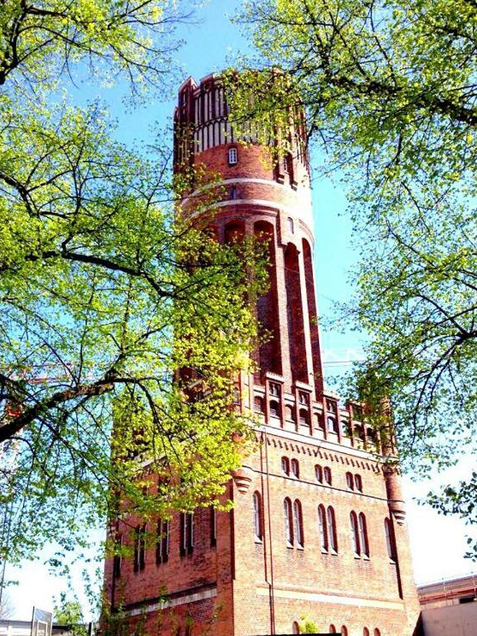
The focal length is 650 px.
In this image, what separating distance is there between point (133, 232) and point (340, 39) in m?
4.30

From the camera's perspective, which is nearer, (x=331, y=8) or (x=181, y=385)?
(x=331, y=8)

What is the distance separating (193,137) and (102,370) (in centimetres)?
2231

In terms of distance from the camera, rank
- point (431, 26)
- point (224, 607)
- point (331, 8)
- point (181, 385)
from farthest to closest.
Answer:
1. point (224, 607)
2. point (181, 385)
3. point (331, 8)
4. point (431, 26)

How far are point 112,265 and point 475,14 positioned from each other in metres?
6.29

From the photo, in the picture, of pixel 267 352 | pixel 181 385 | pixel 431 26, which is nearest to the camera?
pixel 431 26

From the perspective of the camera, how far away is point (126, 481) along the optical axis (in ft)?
37.5

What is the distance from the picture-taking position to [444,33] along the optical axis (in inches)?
341

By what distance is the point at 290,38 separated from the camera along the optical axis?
37.6 ft

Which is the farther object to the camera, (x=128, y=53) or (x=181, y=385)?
(x=181, y=385)

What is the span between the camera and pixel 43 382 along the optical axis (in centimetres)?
1177

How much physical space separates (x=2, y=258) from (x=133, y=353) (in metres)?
3.28

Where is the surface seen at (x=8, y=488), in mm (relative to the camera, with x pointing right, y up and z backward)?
(-4073, -3015, -11265)

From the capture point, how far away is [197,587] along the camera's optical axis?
2165 centimetres

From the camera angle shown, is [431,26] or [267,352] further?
[267,352]

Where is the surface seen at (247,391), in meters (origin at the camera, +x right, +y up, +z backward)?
(0.33, -2.77, -24.13)

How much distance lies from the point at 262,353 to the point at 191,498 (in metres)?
15.1

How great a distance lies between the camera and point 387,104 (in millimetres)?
8984

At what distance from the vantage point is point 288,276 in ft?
102

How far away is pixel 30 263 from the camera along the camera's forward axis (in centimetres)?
906

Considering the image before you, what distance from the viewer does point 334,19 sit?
32.9 ft

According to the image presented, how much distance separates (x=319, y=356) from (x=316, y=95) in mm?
20976

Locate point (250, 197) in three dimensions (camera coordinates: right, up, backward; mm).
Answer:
(577, 5650, -30800)
